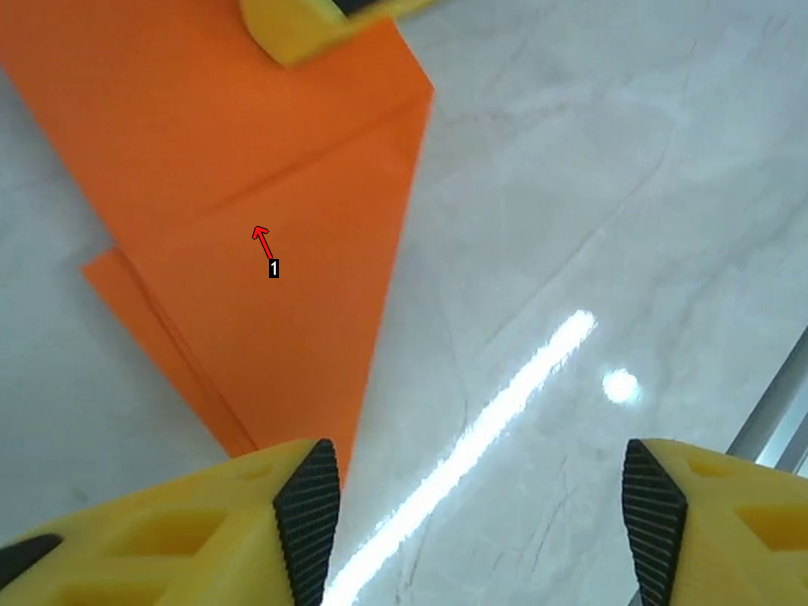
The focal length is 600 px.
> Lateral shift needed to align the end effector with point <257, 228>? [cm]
5.7 to the left
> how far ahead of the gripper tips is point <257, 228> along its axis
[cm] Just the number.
7.3
